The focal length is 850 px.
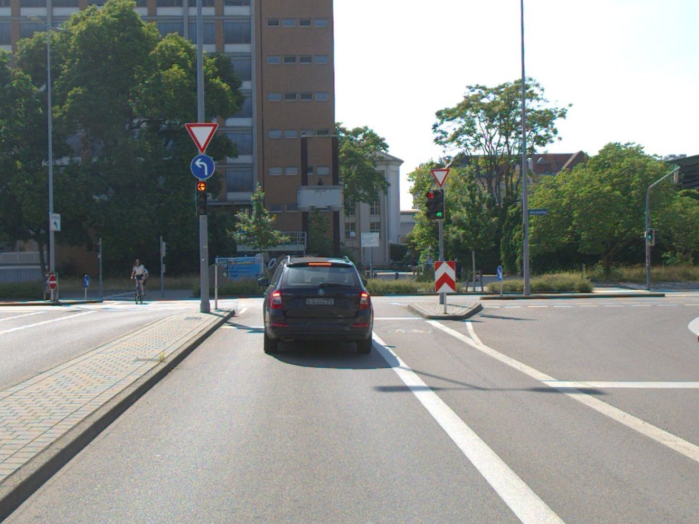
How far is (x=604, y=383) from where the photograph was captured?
1053 cm

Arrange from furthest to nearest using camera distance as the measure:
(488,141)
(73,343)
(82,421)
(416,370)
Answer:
(488,141) > (73,343) > (416,370) > (82,421)

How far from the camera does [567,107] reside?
76480 mm

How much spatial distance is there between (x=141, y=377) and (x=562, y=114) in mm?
71443

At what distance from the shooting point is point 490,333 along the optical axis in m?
17.1

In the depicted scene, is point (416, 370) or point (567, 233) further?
point (567, 233)

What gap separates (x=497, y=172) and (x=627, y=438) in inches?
2818

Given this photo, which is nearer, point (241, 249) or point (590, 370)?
point (590, 370)

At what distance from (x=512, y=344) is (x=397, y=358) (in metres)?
3.18

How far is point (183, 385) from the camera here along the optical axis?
9936mm

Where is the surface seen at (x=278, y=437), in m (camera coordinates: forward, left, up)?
(7.16, 0.60, -1.41)

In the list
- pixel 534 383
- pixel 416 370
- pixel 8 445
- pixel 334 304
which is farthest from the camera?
pixel 334 304

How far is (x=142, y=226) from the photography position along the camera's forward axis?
2278 inches

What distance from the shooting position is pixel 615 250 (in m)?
55.3

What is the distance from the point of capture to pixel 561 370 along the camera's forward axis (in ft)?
38.5

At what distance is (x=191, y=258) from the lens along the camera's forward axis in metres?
66.3

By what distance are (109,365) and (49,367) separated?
51.5 inches

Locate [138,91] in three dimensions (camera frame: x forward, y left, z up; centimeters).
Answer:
(5968, 1490, 1152)

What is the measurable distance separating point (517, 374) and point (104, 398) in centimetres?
546

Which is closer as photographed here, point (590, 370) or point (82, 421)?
point (82, 421)

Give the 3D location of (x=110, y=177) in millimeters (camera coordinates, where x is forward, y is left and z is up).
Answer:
(57644, 16306, 5536)

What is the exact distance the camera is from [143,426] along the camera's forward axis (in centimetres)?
745

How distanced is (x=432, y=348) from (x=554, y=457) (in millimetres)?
7684
